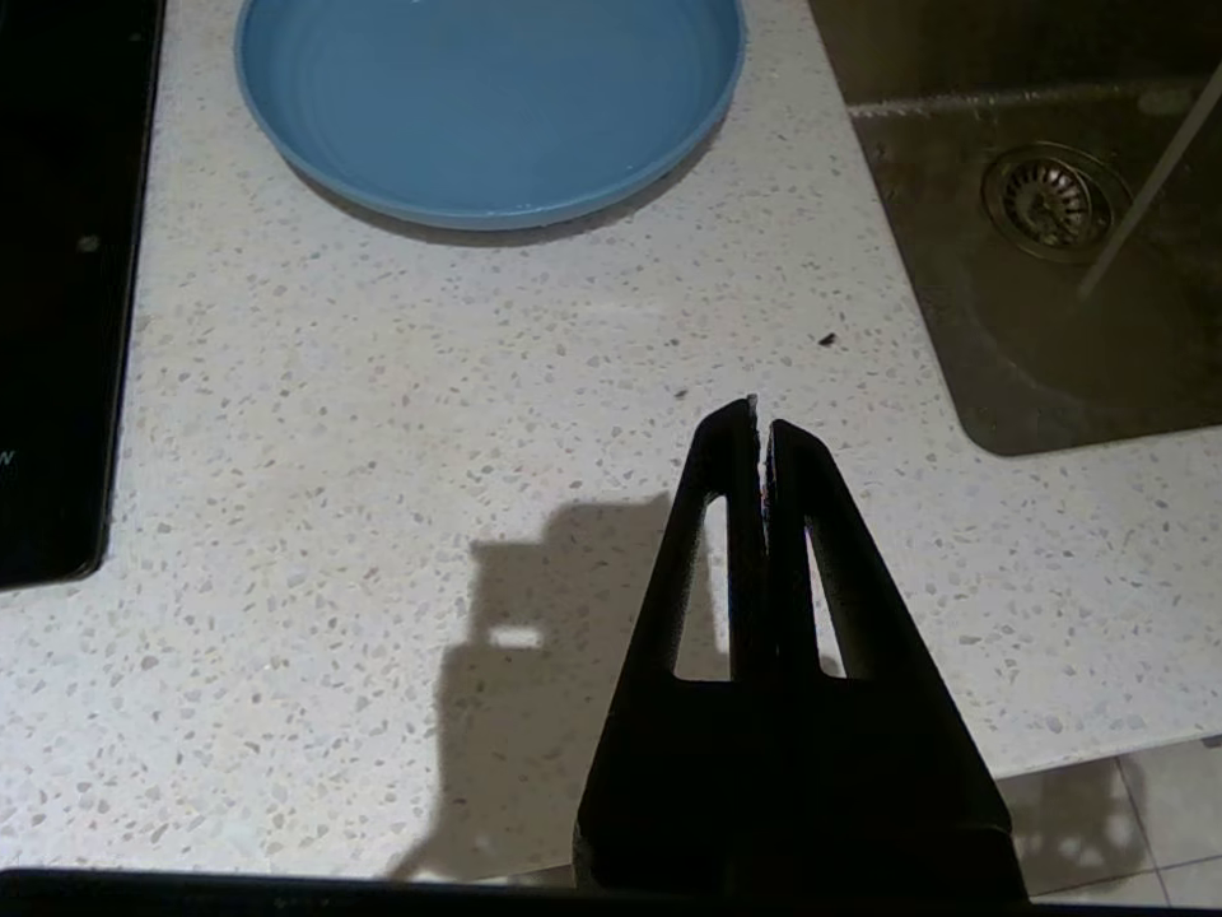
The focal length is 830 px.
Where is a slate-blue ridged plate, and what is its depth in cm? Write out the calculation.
Position in the image: (481, 112)
Edge pixels: (253, 115), (721, 115)
Size in the image = 721 - 253 = 468 px
Actual size: about 17.4 cm
Depth = focal length * actual size / size in the image = 830 * 17.4 / 468 = 30.9 cm
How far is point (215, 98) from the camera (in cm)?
33.6
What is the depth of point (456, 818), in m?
0.24
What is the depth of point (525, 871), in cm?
23.3
